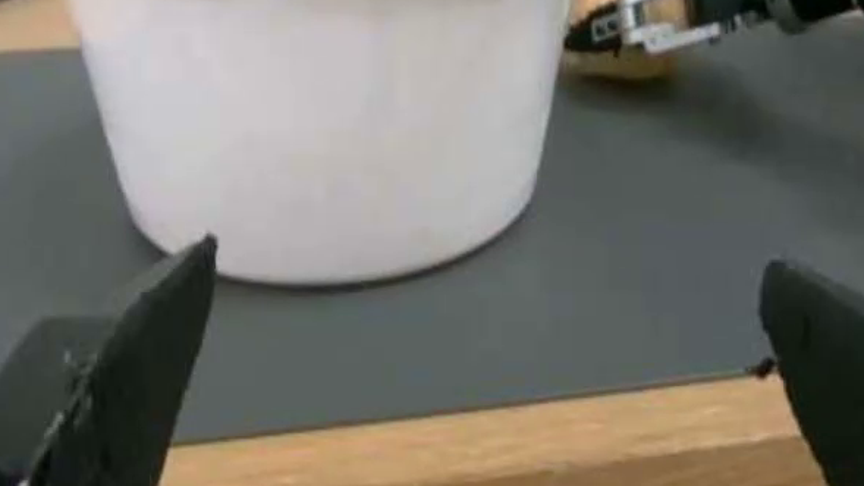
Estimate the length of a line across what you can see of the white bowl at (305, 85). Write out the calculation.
Actual size ≈ 17.5 cm
Edges: (94, 90), (553, 80)
Size in the image = sqrt((553 - 94)^2 + (90 - 80)^2) = 459 px
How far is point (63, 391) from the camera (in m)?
0.087
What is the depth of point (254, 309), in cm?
26.3
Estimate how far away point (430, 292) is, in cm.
27.1
